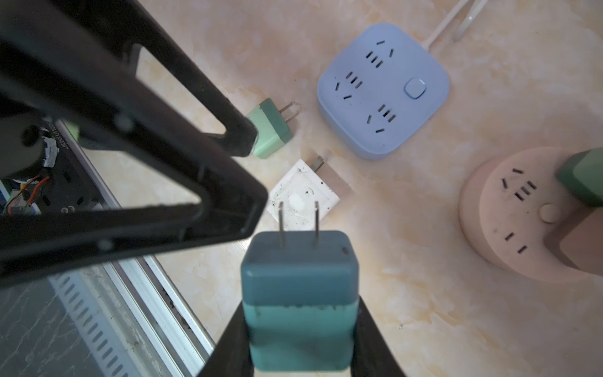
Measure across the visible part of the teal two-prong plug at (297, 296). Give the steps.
Real size ≈ 3.9 cm
Opposite edges: (242, 298), (359, 294)
Size in pixels = √((359 - 242)² + (298 - 294)²) = 117 px
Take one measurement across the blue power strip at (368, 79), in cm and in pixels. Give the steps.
Real size ≈ 9.7 cm
Opposite edges: (341, 52), (418, 129)
Size in pixels = √((418 - 341)² + (129 - 52)²) = 109 px
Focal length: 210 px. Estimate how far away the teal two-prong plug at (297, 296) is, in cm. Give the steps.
Depth = focal length · real size / size in pixels = 210 · 3.9 / 117 = 7.0 cm
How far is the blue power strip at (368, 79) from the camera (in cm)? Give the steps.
Depth = focal length · real size / size in pixels = 210 · 9.7 / 109 = 18.7 cm
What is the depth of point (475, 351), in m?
0.194
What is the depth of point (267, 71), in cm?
24.1
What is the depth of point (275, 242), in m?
0.081
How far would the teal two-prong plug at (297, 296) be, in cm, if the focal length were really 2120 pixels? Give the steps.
Depth = focal length · real size / size in pixels = 2120 · 3.9 / 117 = 70.7 cm
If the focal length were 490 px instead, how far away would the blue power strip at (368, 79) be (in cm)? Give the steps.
Depth = focal length · real size / size in pixels = 490 · 9.7 / 109 = 43.6 cm
